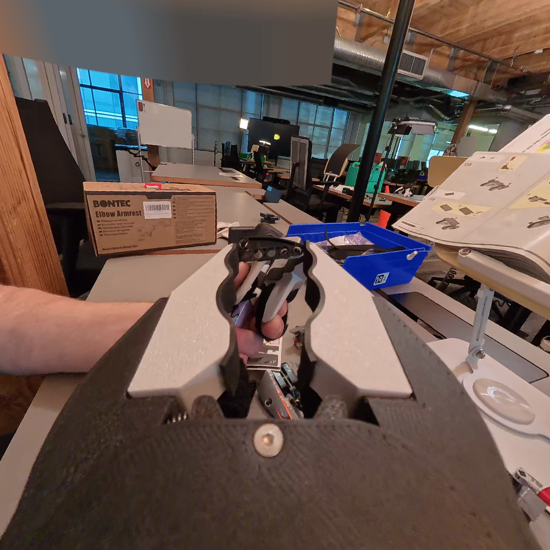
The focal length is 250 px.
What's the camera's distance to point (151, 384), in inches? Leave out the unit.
2.5
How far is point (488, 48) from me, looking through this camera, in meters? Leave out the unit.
4.636
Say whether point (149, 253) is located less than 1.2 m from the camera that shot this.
yes
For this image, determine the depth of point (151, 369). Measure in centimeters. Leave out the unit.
6.7
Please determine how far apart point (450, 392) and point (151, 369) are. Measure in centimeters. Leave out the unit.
7.7
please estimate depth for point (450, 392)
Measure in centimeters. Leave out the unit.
6.4
